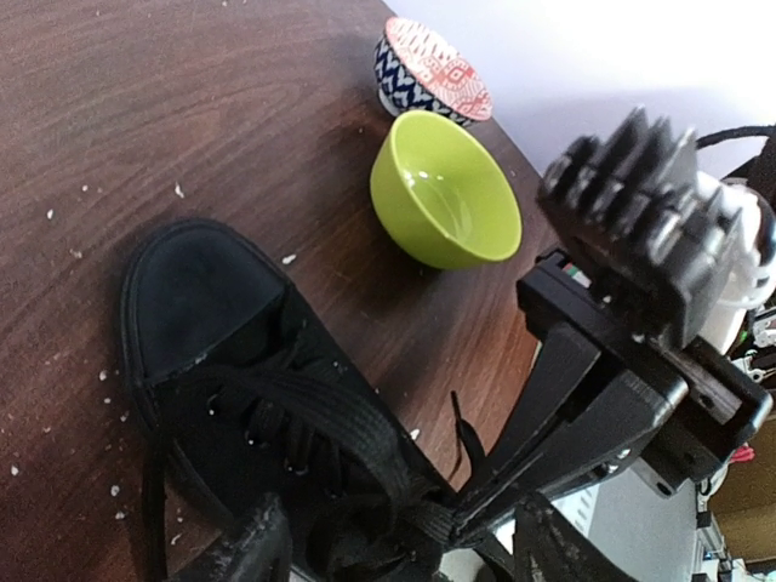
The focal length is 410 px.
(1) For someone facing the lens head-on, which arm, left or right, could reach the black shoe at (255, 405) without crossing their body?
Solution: right
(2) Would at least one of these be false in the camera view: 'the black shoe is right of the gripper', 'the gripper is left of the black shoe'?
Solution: yes
